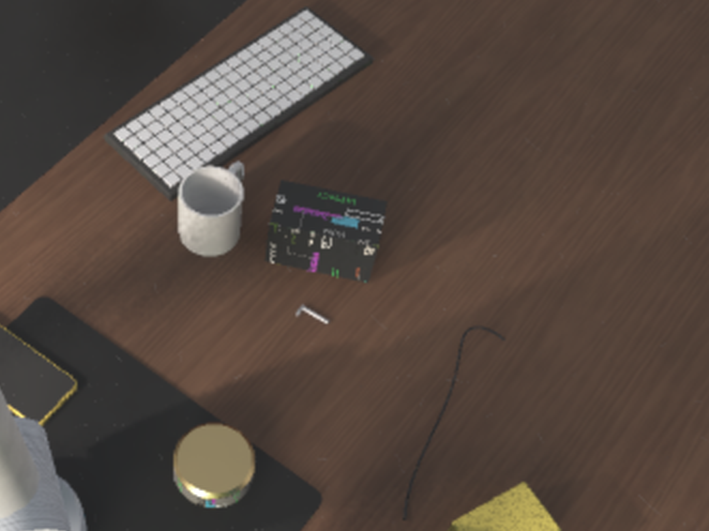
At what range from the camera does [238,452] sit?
1071 mm

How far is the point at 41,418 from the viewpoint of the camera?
1088mm

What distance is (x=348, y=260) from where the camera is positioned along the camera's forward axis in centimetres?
122.5

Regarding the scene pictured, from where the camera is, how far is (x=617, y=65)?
1.511m

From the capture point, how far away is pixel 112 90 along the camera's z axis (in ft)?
7.642

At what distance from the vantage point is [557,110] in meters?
1.451

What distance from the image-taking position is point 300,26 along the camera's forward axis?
146.1 cm

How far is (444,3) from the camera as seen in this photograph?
1540mm

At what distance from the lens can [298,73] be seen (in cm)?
140.8
